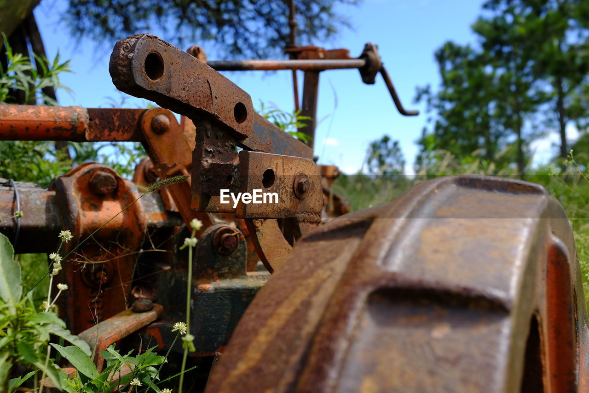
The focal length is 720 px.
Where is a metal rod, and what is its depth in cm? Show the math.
Position in the image: (287, 65)
Opposite edges: (209, 65), (364, 64)
Size in the image = sqrt((364 - 209)^2 + (65 - 64)^2) = 155 px
True size ≈ 31.3 cm
Depth = focal length * true size / size in the image = 720 * 31.3 / 155 = 145.4 cm
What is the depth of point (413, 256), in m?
0.61
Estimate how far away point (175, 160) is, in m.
1.11
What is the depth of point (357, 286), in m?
0.59
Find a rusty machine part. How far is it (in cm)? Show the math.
Position in the image: (222, 137)
Opposite edges: (129, 38), (309, 227)
Size in the image = sqrt((309 - 129)^2 + (227 - 38)^2) = 261 px
True size ≈ 34.4 cm
Depth = focal length * true size / size in the image = 720 * 34.4 / 261 = 94.9 cm
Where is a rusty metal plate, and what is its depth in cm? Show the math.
Position in the image: (195, 92)
Opposite edges: (114, 48), (312, 156)
Size in the image = sqrt((312 - 114)^2 + (156 - 48)^2) = 226 px
True size ≈ 28.1 cm
Depth = focal length * true size / size in the image = 720 * 28.1 / 226 = 89.5 cm
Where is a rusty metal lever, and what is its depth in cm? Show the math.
Position in the image: (395, 95)
Opposite edges: (380, 67), (408, 115)
Size in the image = sqrt((408 - 380)^2 + (115 - 67)^2) = 56 px
True size ≈ 14.8 cm
Depth = focal length * true size / size in the image = 720 * 14.8 / 56 = 190.3 cm
